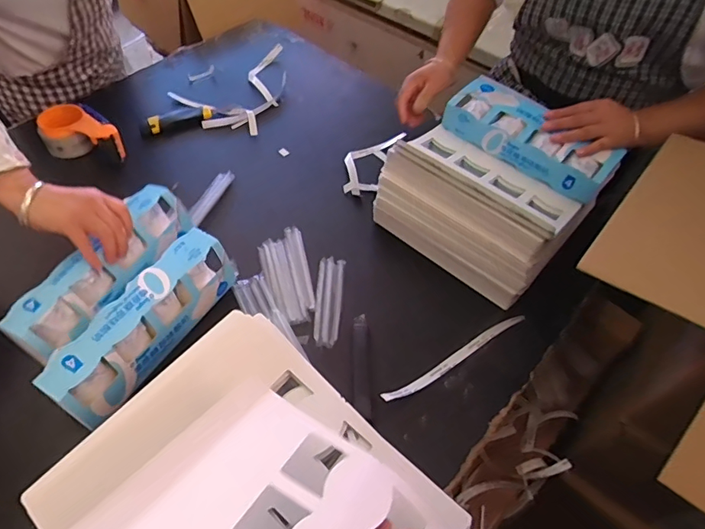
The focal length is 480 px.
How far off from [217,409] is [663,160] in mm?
714

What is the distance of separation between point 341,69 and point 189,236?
0.578 m

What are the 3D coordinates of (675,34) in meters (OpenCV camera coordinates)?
(0.454, -0.324, 0.696)

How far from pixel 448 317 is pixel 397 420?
0.193m

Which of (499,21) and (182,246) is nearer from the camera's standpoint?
(182,246)

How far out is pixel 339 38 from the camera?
1381 mm

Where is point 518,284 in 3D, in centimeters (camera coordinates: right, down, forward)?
(23.6, 2.9, 69.6)

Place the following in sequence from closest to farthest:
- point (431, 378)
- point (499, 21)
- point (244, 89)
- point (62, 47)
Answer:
point (431, 378)
point (62, 47)
point (244, 89)
point (499, 21)

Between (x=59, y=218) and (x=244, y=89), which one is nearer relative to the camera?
(x=59, y=218)

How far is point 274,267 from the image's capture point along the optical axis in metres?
0.739

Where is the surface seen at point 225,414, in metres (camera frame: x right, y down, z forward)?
(-0.109, 0.129, 0.408)

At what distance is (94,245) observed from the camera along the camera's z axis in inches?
23.65

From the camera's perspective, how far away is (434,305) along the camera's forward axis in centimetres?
74.9

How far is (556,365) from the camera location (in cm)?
82.3

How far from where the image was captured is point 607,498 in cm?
78.2

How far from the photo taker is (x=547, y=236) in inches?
25.95

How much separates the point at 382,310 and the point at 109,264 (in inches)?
15.19

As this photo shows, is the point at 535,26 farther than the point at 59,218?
Yes

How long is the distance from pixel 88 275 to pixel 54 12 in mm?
478

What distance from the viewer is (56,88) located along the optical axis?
0.891 metres

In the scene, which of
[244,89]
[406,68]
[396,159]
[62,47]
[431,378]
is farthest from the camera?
[406,68]

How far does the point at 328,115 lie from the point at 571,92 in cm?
43.3

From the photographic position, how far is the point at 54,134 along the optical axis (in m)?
0.813
